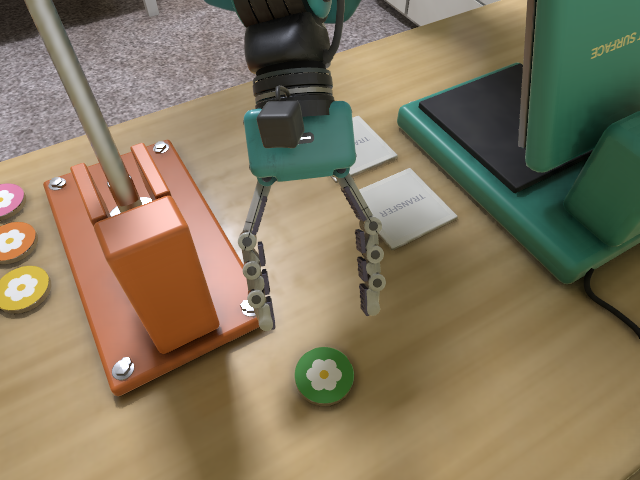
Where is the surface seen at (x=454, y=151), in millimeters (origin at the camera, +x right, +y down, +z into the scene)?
(164, -108, 601)

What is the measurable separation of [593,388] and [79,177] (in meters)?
0.481

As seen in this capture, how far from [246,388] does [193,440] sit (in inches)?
2.44

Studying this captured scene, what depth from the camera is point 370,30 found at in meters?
2.267

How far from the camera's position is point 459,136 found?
602 millimetres

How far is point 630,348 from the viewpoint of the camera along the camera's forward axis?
481 millimetres

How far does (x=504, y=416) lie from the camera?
1.443 feet

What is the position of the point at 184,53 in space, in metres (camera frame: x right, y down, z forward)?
(-0.588, -0.809, 2.142)

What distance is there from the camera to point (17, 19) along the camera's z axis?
7.569 feet

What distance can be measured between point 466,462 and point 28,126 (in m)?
1.965

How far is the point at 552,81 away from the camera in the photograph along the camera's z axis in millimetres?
453

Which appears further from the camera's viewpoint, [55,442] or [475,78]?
[475,78]

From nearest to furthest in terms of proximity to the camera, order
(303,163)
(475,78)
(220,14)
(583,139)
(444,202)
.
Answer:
(303,163) < (583,139) < (444,202) < (475,78) < (220,14)

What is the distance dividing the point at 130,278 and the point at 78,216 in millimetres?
248

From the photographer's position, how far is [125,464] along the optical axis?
16.28 inches

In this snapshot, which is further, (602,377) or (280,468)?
(602,377)

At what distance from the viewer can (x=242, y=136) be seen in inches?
26.28

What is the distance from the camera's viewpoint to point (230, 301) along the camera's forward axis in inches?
19.36

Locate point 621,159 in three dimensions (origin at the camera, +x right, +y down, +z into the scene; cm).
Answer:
(27.9, -7.4, 45.7)

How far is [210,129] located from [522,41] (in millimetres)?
535

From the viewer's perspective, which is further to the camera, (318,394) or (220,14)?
(220,14)

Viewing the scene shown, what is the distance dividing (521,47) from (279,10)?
1.922 feet

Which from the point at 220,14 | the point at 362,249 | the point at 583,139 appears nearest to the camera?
the point at 362,249
